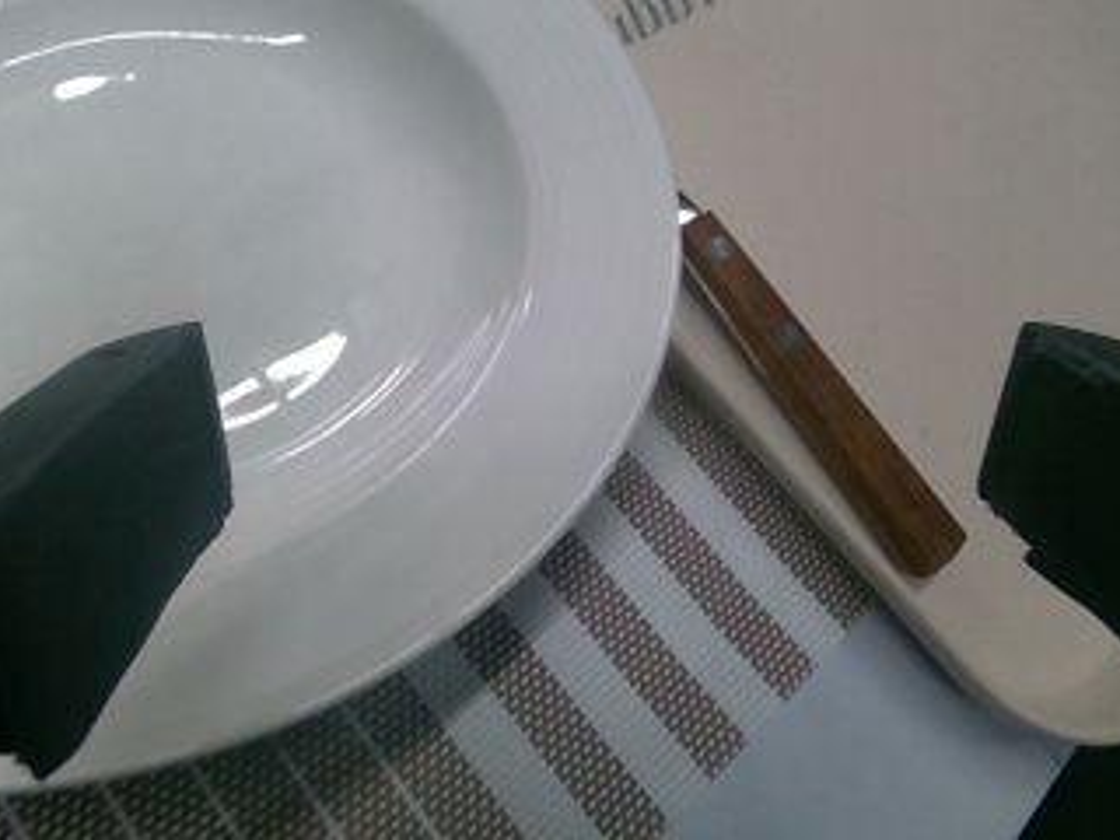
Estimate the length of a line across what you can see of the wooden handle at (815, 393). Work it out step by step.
Actual size ≈ 1.5 cm
Edges: (789, 415), (838, 376)
Apparent size = √((838 − 789)² + (415 − 376)²) = 63 px
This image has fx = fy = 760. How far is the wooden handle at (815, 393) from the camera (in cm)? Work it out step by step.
Distance from the camera = focal length × actual size ÷ apparent size = 760 × 1.5 ÷ 63 = 18.1 cm
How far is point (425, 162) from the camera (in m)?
0.183
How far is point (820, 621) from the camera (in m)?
0.168
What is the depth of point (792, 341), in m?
0.179
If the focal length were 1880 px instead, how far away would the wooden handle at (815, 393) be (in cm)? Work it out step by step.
Distance from the camera = focal length × actual size ÷ apparent size = 1880 × 1.5 ÷ 63 = 44.8 cm
